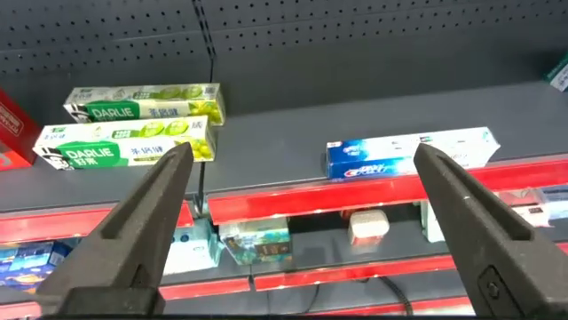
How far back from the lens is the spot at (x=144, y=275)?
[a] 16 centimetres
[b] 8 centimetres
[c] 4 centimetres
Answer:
[b] 8 centimetres
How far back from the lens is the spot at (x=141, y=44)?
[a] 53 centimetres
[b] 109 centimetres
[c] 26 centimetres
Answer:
[a] 53 centimetres
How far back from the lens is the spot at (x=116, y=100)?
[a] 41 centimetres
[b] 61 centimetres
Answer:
[a] 41 centimetres
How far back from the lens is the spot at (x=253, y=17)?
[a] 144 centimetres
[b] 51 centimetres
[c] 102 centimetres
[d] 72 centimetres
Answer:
[b] 51 centimetres
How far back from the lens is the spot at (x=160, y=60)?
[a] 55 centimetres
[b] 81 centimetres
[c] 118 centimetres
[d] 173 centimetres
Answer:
[a] 55 centimetres
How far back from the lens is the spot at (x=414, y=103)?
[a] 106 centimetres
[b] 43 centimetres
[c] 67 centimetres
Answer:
[b] 43 centimetres
